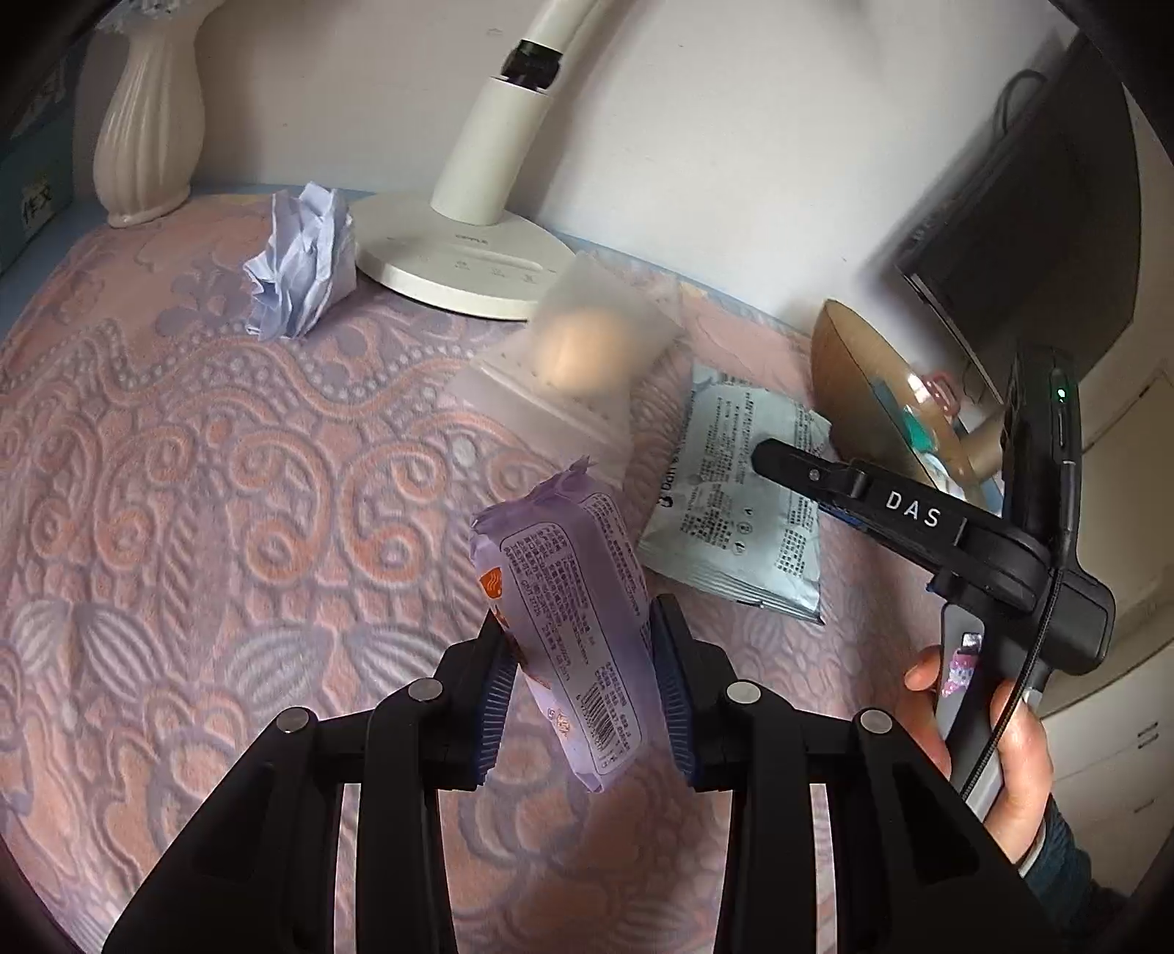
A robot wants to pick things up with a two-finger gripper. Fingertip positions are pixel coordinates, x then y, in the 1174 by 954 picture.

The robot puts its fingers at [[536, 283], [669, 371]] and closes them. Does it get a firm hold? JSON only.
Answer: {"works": true}

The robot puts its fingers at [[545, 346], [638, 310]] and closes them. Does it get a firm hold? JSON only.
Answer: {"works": false, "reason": "slips"}

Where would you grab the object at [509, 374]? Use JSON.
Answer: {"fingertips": [[527, 290], [659, 379]]}

